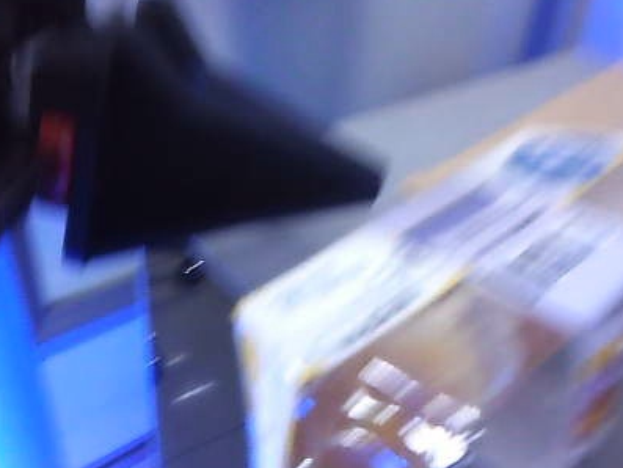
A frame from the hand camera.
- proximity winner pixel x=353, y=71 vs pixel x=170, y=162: Pixel x=170, y=162.
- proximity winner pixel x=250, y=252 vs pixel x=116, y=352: Pixel x=250, y=252.
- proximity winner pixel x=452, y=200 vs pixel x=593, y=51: Pixel x=452, y=200.
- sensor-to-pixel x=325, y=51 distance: 553 mm.
